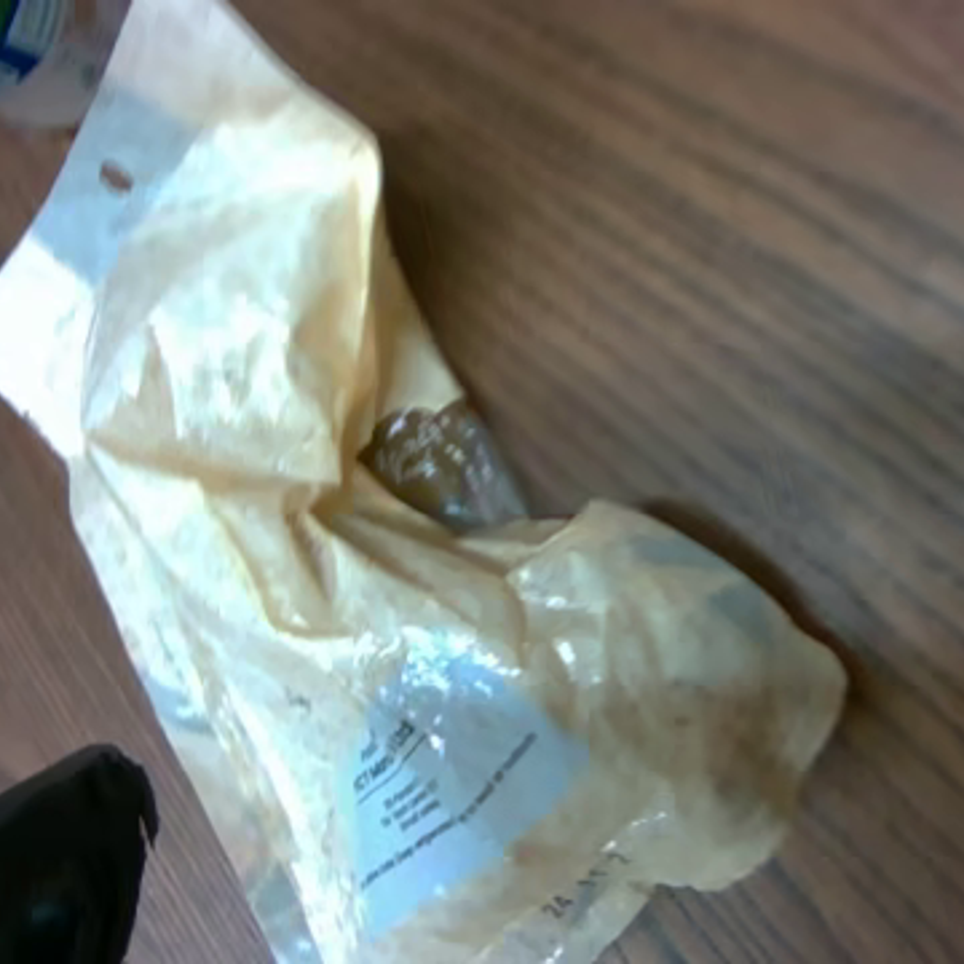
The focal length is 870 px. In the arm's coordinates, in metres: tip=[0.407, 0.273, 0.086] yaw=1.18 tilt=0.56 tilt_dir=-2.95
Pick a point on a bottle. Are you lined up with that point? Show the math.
Bottle: pixel (14, 54)
Where the gripper would land: (684, 699)
Gap right in the image ≈ -0.175 m
Gap up in the image ≈ 0.145 m
Image right, in the arm's axes = (cos(yaw), sin(yaw)) = (cos(1.18), sin(1.18)) = (0.381, 0.925)
Image up, in the arm's axes = (-sin(yaw), cos(yaw)) = (-0.925, 0.381)
Move = gap right * image right + gap up * image up = -0.175 * (0.381, 0.925) + 0.145 * (-0.925, 0.381) = (-0.201, -0.107) m
Goal = tip + move = (0.407, 0.273) + (-0.201, -0.107) = (0.206, 0.166) m
Distance to move = sqrt((-0.201)^2 + (-0.107)^2) = 0.228 m
Lined up (within 0.02 m)? 0.228 >= 0.02, so no
